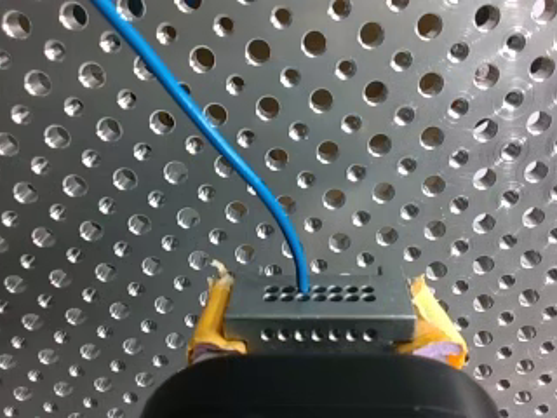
the perforated bench @ <502, 175> distance from lens (centimeters): 20.4
distance from camera to pixel <295, 37> (centimeters): 18.6
Euclidean pixel <148, 155>–the perforated bench @ <502, 175> (centimeters): 13.9
pixel <25, 330> camera depth (centimeters): 24.3
range to pixel <23, 140> (centimeters): 20.5
3D dist pixel <357, 265> to pixel <536, 178> (centimeters): 8.1
pixel <462, 131> camera depth (centimeters): 19.8
